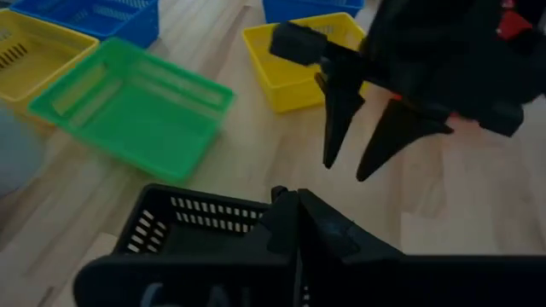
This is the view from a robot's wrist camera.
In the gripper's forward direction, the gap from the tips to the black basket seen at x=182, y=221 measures 12.2 cm.
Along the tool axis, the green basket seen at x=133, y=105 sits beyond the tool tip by 24.9 cm.
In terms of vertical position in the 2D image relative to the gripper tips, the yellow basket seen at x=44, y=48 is further up.
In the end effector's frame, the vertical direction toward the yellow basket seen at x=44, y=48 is up.
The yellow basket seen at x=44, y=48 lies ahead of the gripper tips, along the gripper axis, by 30.2 cm.
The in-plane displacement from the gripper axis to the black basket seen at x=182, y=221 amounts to 9.6 cm to the left and 8.8 cm down.
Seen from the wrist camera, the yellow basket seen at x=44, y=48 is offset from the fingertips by 32.4 cm to the left.
